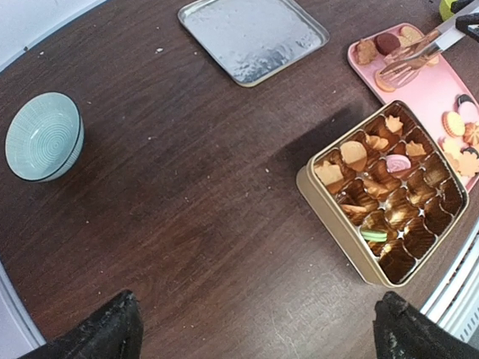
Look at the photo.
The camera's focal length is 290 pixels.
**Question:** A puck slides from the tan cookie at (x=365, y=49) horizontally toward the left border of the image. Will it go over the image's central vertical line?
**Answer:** Yes.

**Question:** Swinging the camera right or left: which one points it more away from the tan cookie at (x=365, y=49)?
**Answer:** Left.

